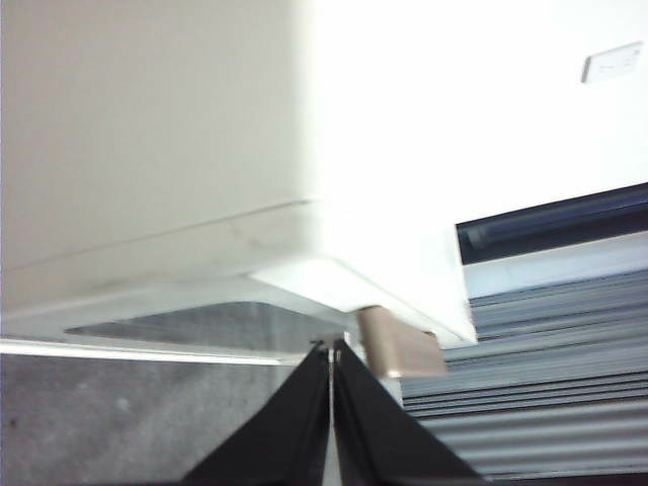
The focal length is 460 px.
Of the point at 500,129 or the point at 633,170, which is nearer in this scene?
the point at 500,129

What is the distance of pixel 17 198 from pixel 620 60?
1067mm

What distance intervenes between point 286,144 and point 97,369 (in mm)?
238

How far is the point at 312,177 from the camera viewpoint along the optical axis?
0.106 m

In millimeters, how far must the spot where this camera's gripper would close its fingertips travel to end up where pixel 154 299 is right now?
53

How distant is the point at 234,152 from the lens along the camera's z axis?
4.44 inches

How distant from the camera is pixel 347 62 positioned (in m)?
0.139

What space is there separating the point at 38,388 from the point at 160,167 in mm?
191

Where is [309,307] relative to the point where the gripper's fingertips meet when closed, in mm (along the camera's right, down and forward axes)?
(-9, -6, 44)

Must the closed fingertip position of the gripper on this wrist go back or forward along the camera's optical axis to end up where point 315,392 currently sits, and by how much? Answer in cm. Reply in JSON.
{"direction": "back", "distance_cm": 3.2}

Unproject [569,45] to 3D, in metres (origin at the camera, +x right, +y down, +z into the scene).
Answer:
(0.444, -0.370, 0.861)

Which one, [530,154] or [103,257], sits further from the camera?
[530,154]

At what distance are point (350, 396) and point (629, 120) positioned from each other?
50.27 inches

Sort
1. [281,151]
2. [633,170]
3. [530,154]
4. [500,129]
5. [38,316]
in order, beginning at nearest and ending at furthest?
1. [281,151]
2. [38,316]
3. [500,129]
4. [530,154]
5. [633,170]

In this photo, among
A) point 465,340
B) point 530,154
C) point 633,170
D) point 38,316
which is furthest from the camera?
point 633,170

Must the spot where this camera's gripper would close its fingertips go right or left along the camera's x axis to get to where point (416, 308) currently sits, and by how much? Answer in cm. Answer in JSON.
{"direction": "right", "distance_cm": 3.7}

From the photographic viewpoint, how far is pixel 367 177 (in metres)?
0.143

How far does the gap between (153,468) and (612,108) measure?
1.160 meters

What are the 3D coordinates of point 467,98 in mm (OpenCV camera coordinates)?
(292, -312, 994)

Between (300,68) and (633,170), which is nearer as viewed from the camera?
(300,68)

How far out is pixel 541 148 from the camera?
3.946 feet

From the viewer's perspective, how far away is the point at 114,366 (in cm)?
29.3

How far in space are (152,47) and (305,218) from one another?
7.6 cm

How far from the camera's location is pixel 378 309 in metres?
0.178

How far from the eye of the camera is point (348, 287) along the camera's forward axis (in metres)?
0.144

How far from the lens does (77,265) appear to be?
0.406ft

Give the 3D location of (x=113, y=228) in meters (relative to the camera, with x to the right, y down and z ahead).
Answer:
(-0.057, -0.004, 0.121)
